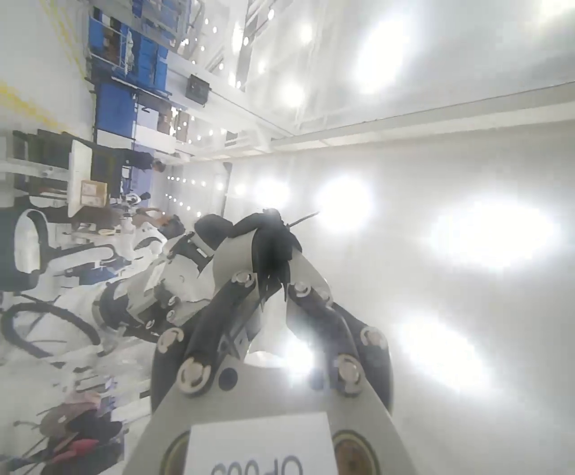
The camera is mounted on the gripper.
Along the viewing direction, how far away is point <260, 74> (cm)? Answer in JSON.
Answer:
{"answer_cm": 421.9}
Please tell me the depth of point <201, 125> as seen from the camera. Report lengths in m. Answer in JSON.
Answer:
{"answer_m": 6.264}
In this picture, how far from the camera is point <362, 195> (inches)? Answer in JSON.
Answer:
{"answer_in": 91.0}
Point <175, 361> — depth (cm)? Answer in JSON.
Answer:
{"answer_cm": 7.4}
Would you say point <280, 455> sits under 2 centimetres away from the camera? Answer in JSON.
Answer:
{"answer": false}
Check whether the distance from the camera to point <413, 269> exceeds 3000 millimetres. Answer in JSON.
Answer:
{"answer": false}
